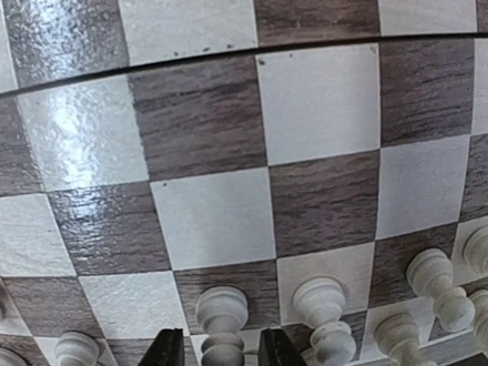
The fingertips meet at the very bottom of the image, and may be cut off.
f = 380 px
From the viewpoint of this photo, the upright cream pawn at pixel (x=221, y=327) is 3.8 in away.
